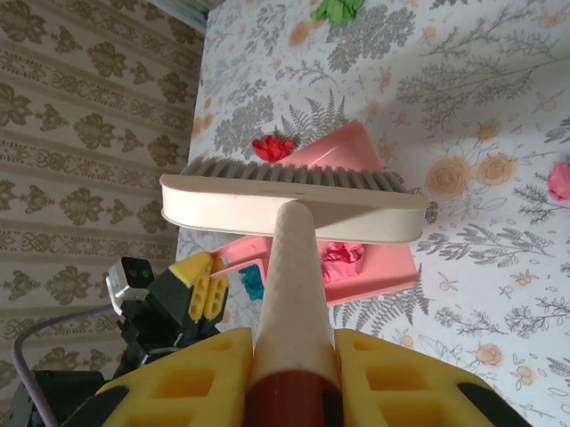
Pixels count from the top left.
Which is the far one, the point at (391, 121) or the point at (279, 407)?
the point at (391, 121)
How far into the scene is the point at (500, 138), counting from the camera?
about 31.1 cm
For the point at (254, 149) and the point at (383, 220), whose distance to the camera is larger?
the point at (254, 149)
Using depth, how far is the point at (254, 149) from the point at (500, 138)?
about 31.6 cm
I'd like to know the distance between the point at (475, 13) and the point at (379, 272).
about 28.1 cm
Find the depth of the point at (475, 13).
about 34.3 cm
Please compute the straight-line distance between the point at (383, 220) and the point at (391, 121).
about 23.7 cm
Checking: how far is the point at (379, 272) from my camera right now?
about 26.9 cm
